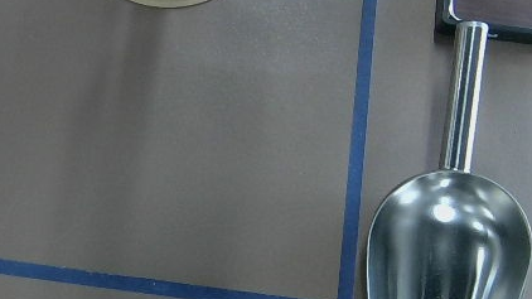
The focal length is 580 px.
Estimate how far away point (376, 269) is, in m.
0.36
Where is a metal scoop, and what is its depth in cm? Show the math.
Location: (450, 244)
Opposite edges: (376, 213), (523, 213)
Span in the image = 523 − 376 = 147 px
True span ≈ 8.6 cm
Distance from the camera = focal length × true span ÷ span in the image = 580 × 8.6 ÷ 147 = 33.9 cm
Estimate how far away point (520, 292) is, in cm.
35.1
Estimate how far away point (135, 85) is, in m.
0.42
